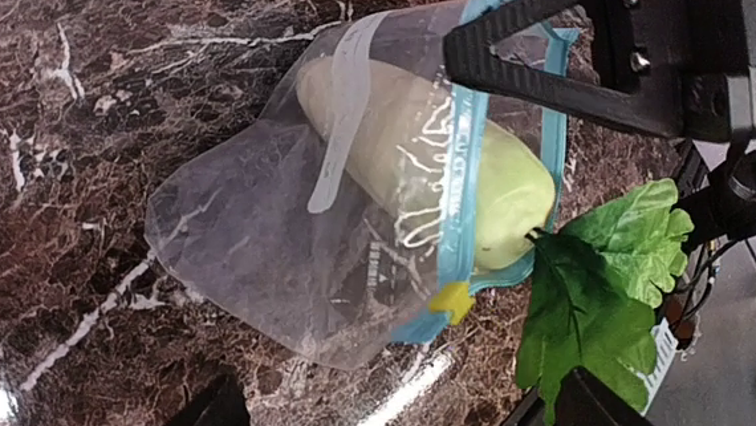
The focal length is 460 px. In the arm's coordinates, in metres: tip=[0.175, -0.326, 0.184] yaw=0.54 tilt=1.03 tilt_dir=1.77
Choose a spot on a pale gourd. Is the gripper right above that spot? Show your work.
Pale gourd: at (397, 155)
Spot straight below the gripper: (256, 390)
Offset right in the picture ≈ 0.014 m
Offset up in the picture ≈ 0.079 m
Picture right, in the arm's axes = (cos(yaw), sin(yaw)) = (cos(0.54), sin(0.54)) = (0.858, 0.514)
Picture up, in the arm's axes = (-sin(yaw), cos(yaw)) = (-0.514, 0.858)
Move = offset right · picture right + offset up · picture up = 0.014 · (0.858, 0.514) + 0.079 · (-0.514, 0.858) = (-0.029, 0.075) m
Goal = tip + move = (0.175, -0.326) + (-0.029, 0.075) = (0.146, -0.251) m
Length of the move = √((-0.029)² + 0.075²) = 0.080 m
Lined up (within 0.02 m)? 0.080 ≥ 0.02, so no
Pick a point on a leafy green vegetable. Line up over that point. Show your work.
Leafy green vegetable: at (582, 321)
Spot straight below the gripper: (256, 390)
Offset right in the picture ≈ 0.076 m
Offset up in the picture ≈ 0.021 m
Picture right, in the arm's axes = (cos(yaw), sin(yaw)) = (cos(0.54), sin(0.54)) = (0.858, 0.514)
Picture up, in the arm's axes = (-sin(yaw), cos(yaw)) = (-0.514, 0.858)
Move = offset right · picture right + offset up · picture up = 0.076 · (0.858, 0.514) + 0.021 · (-0.514, 0.858) = (0.054, 0.057) m
Goal = tip + move = (0.175, -0.326) + (0.054, 0.057) = (0.229, -0.269) m
Length of the move = √(0.054² + 0.057²) = 0.079 m
Lined up before moving (within 0.02 m)? 0.079 ≥ 0.02, so no
